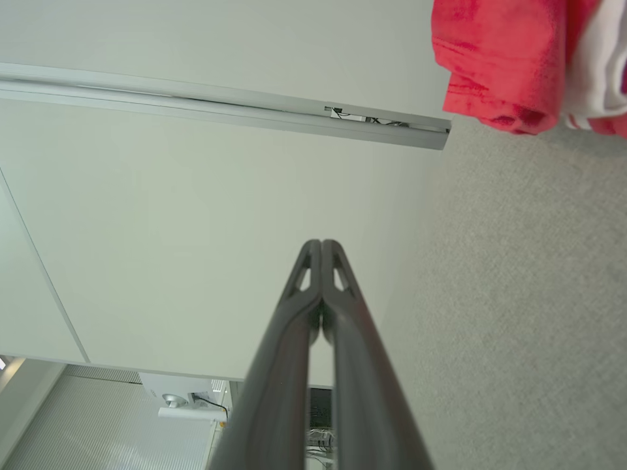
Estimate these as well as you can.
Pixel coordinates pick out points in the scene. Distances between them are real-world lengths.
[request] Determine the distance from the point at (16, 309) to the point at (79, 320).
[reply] 0.211 m
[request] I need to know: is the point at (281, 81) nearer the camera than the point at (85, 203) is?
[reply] yes
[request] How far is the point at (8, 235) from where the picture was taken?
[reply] 0.879 m
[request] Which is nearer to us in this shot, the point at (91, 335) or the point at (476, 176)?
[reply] the point at (476, 176)
